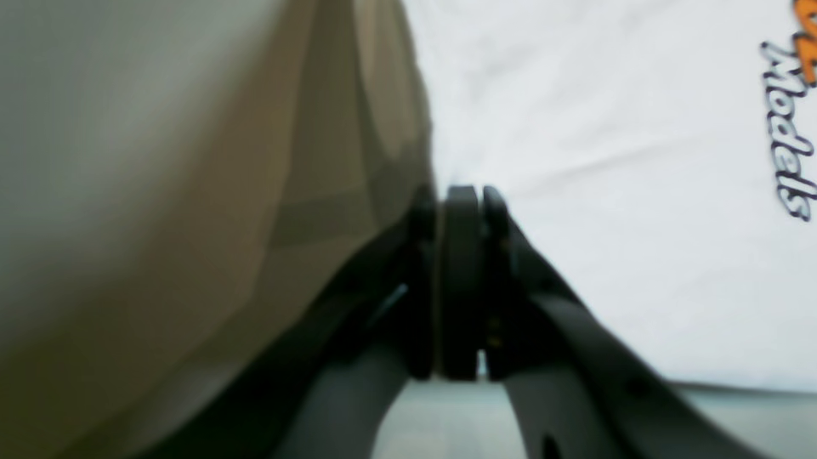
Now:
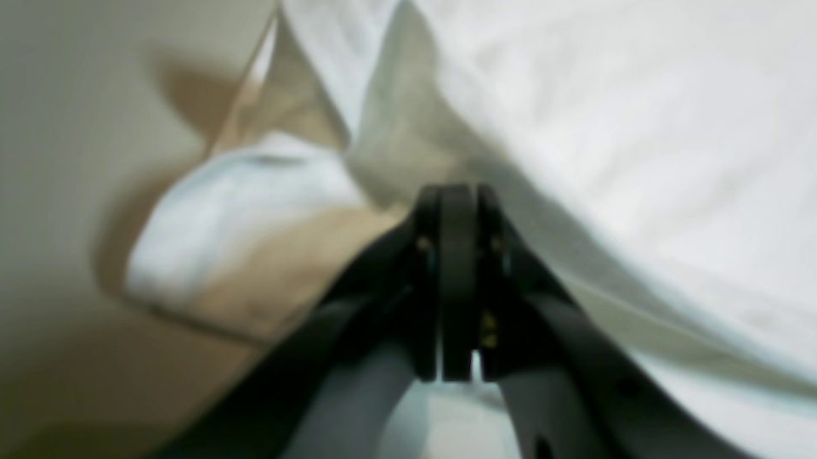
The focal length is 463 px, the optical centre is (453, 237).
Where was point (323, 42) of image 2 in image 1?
out of view
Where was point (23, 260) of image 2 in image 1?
out of view
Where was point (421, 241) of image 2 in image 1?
on the gripper
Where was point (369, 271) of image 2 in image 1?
on the gripper
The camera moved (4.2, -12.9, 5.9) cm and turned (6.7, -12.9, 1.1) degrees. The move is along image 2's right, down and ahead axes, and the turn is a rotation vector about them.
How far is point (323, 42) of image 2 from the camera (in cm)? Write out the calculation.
Match in image 1: out of view, so can't triangulate
Depth by eye ≈ 14.8 cm
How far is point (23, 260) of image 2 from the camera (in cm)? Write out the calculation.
Match in image 1: out of view, so can't triangulate
Depth by eye ≈ 12.8 cm
